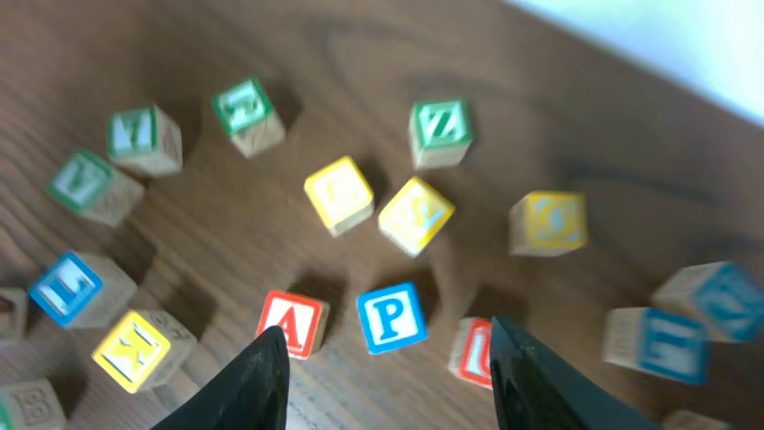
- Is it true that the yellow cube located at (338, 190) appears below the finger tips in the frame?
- No
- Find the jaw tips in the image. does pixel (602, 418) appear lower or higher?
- Lower
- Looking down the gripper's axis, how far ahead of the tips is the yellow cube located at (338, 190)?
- 131 millimetres
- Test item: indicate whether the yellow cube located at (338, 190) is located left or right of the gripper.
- Left
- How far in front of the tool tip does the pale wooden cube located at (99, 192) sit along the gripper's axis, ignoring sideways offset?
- 133 millimetres
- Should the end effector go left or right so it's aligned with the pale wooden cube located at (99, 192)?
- Left
